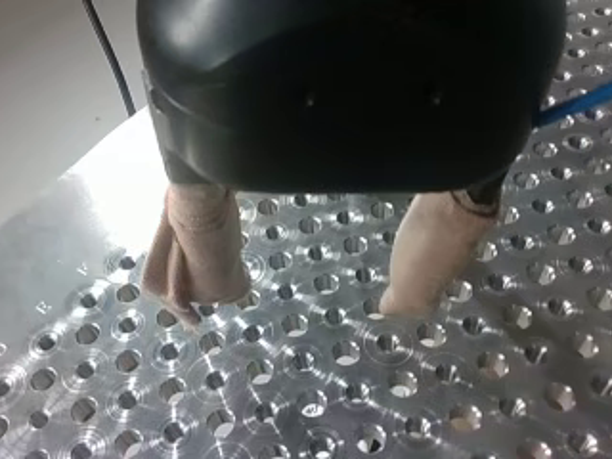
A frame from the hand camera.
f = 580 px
Of point (x=387, y=387) and point (x=287, y=264), which sits deeper in the scene?
Answer: Point (x=287, y=264), it's more distant.
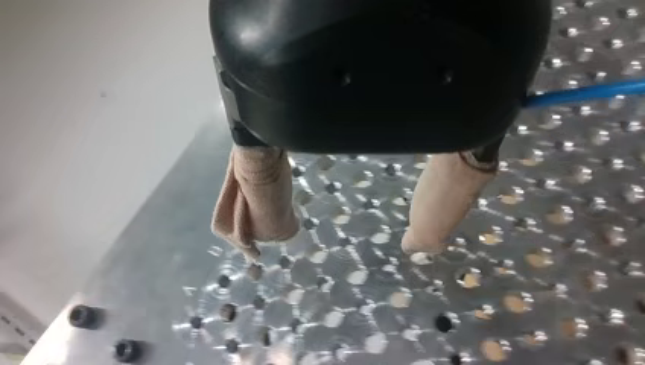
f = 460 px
Of point (x=37, y=210) and point (x=367, y=181), which sits deeper in the scene?
Answer: Point (x=37, y=210), it's more distant.
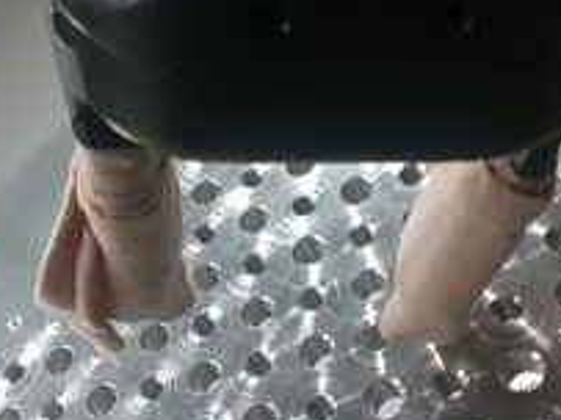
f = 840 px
Of point (x=15, y=53) and point (x=230, y=363), which sits deeper in the scene?
Answer: Point (x=15, y=53), it's more distant.
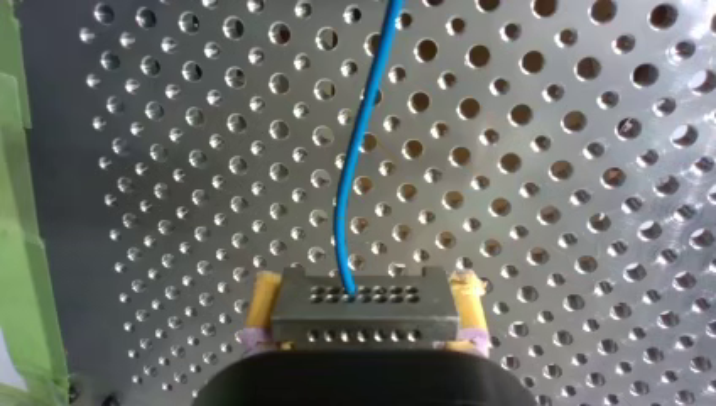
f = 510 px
Of point (x=76, y=232) and point (x=465, y=237), which sits deeper in the scene?
Answer: Point (x=76, y=232), it's more distant.
